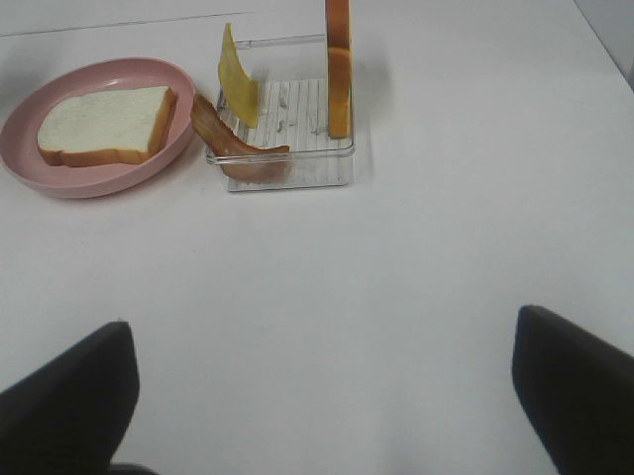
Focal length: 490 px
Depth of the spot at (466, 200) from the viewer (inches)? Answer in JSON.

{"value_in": 17.3}

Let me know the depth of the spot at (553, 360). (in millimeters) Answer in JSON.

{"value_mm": 103}

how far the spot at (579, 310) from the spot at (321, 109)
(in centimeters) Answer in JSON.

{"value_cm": 31.5}

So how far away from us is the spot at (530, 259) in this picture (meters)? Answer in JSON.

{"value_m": 0.394}

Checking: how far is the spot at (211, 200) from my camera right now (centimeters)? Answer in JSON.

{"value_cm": 47.0}

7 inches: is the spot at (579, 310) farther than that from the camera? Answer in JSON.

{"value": true}

